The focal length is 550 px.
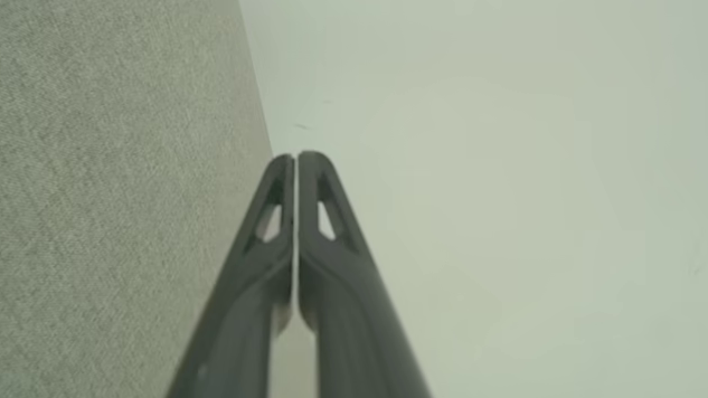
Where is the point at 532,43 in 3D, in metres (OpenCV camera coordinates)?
(0.182, -0.160, 0.567)

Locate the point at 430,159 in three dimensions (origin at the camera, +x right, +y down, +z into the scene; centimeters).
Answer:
(8.3, -4.5, 61.1)

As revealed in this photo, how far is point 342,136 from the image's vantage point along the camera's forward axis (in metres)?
0.639

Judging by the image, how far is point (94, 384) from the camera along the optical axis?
0.754ft

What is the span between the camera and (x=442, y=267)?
0.680 metres

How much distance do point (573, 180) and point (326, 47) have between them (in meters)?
0.303

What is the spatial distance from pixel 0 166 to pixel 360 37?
18.51 inches

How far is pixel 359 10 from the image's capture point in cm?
58.4

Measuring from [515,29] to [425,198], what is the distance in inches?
8.03

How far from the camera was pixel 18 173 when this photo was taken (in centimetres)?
18.7

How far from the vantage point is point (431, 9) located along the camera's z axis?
1.900 feet

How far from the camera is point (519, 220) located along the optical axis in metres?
0.641

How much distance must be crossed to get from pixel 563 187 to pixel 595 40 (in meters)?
0.156

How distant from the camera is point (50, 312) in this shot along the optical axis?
0.670 feet

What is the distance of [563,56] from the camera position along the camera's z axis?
561 millimetres

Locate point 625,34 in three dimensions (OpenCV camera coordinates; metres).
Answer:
(0.262, -0.160, 0.543)

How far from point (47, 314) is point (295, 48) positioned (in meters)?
0.460
